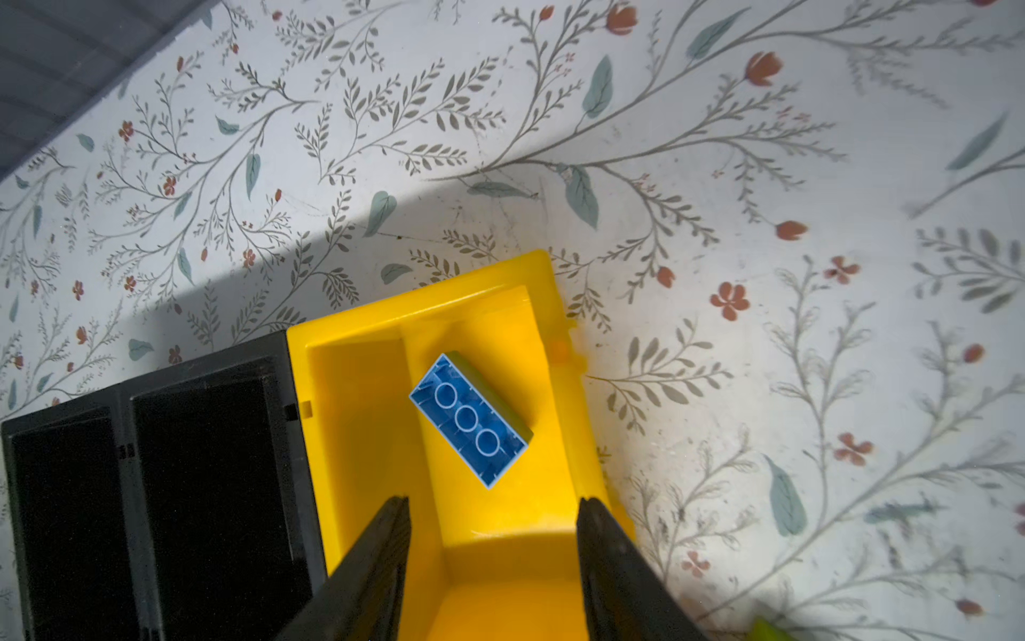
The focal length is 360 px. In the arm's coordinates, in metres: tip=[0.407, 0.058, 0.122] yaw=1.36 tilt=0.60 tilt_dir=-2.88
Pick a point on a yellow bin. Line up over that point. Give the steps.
Yellow bin: at (493, 570)
Spot straight below the gripper: (557, 424)
Offset right in the image ≈ -0.037 m
Offset up in the image ≈ -0.080 m
Image right, in the arm's axes = (cos(yaw), sin(yaw)) = (cos(1.36), sin(1.36)) = (0.209, 0.978)
Image up, in the arm's axes = (-sin(yaw), cos(yaw)) = (-0.978, 0.209)
Move = offset right × image right + offset up × image up = -0.037 × (0.209, 0.978) + (-0.080) × (-0.978, 0.209) = (0.071, -0.053) m
Goal = tip + move = (0.407, 0.058) + (0.071, -0.053) = (0.478, 0.005) m
Length of the move = √(0.071² + (-0.053)²) = 0.089 m
Lined up to begin with (within 0.02 m)? 0.089 ≥ 0.02, so no
